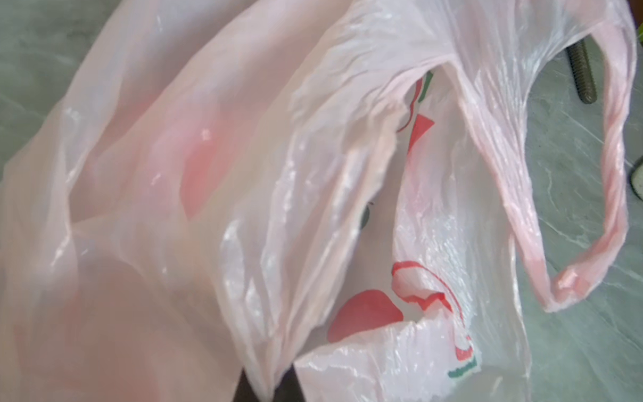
Prompt: Point (250,375): more than 15 cm from the lens or not?
Response: No.

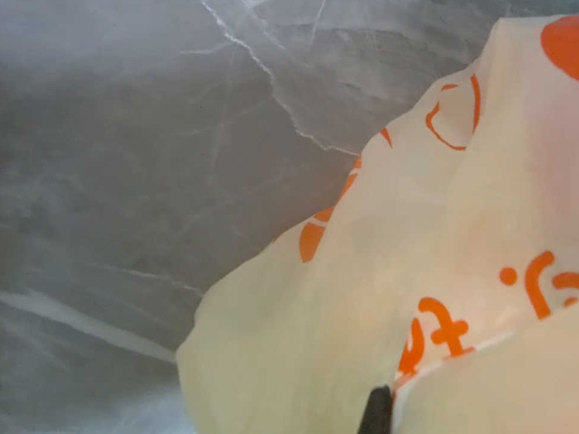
Prompt: Point (300,163): more than 10 cm from the lens or not?
Response: Yes.

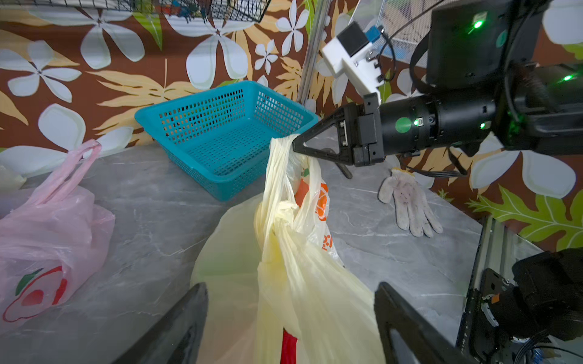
Prompt: Point (112,331): more than 50 cm from the lens or not?
Response: No.

